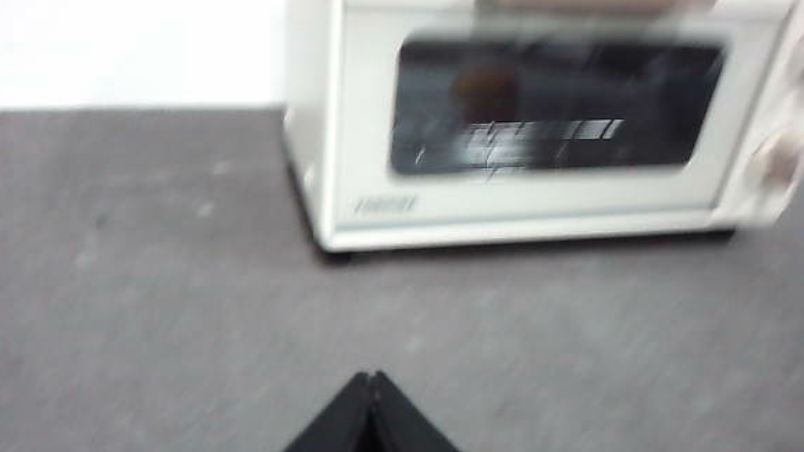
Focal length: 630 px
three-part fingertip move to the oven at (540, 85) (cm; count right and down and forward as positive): [10.4, -3.8, 29.7]
